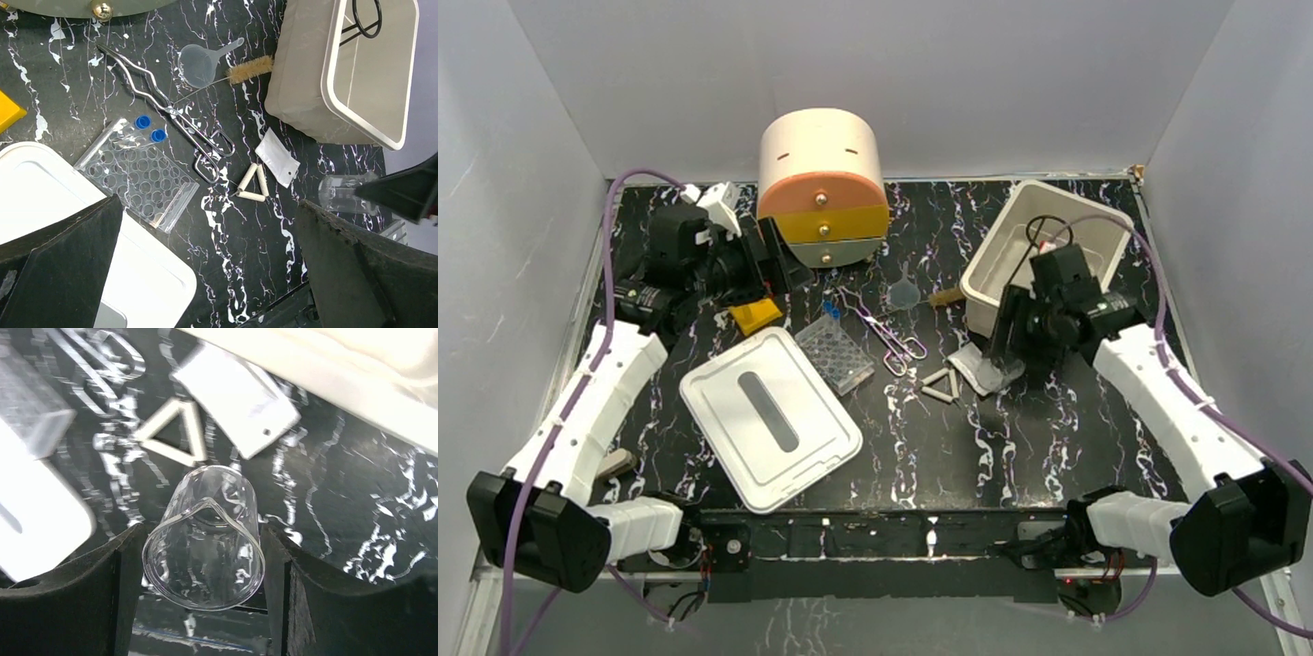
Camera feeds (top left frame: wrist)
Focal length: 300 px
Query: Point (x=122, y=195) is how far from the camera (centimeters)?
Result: 35.3 centimeters
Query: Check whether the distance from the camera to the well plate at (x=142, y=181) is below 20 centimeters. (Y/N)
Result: N
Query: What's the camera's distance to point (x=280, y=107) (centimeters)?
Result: 46.8 centimeters
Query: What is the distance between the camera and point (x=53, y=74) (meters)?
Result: 0.322 meters
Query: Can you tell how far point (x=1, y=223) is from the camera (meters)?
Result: 0.278 meters
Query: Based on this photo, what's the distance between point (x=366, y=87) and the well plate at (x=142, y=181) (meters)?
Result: 0.449 meters
